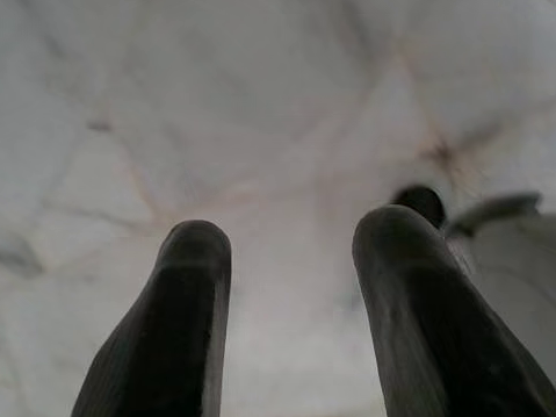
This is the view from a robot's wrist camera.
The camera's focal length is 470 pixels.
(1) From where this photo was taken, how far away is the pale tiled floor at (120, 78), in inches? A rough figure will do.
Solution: Around 24in.
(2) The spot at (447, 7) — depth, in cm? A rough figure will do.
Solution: It's about 58cm away.
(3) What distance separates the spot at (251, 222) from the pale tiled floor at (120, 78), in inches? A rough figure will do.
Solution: They're about 10in apart.
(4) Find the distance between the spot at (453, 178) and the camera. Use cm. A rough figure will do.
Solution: Close to 59cm.
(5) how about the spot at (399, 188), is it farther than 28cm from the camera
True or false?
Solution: true
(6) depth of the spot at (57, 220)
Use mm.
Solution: 651mm, roughly.
